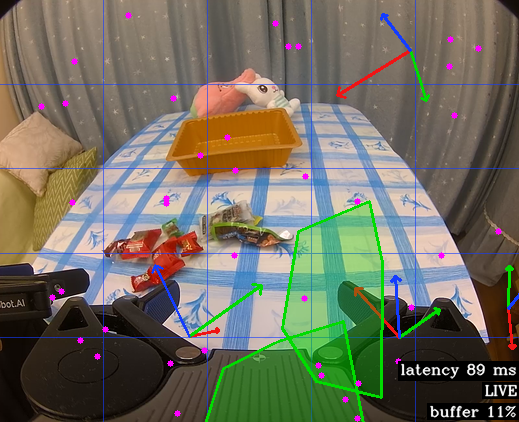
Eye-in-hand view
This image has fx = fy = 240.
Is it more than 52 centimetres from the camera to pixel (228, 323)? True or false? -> False
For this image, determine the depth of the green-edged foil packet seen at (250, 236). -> 33.7 centimetres
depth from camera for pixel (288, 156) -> 49.1 centimetres
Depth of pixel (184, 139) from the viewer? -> 53.9 centimetres
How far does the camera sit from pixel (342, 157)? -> 52.0 centimetres
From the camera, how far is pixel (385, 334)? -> 6.7 centimetres
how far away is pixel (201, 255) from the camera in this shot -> 34.5 centimetres
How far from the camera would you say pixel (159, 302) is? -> 9.9 centimetres
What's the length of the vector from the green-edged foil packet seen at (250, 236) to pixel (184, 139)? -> 34.2 centimetres
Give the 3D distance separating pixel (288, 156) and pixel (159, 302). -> 44.3 centimetres
